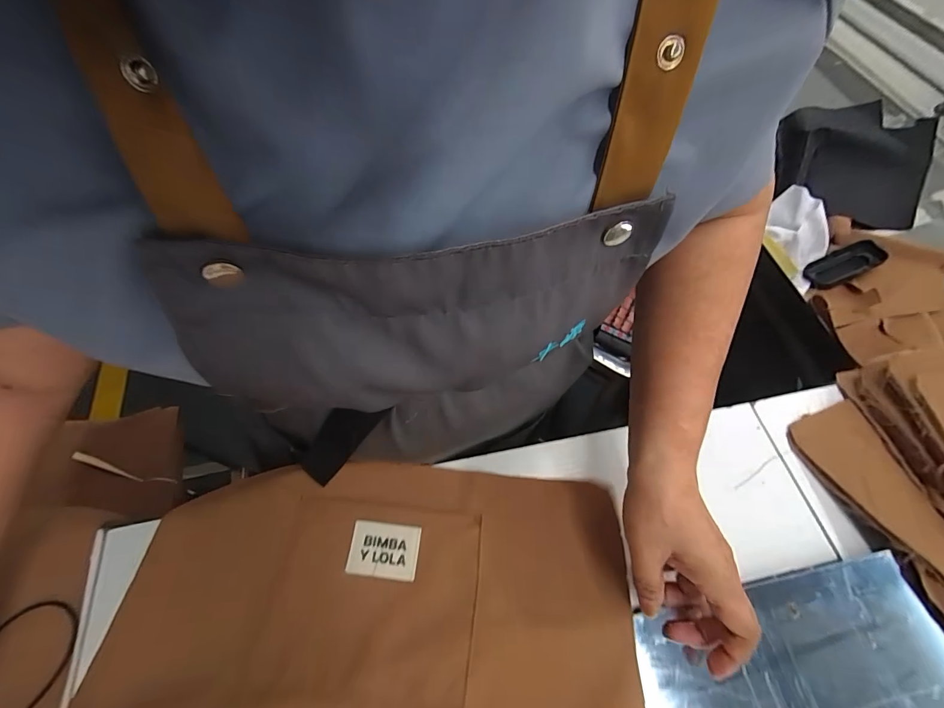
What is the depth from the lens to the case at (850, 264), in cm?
68.0
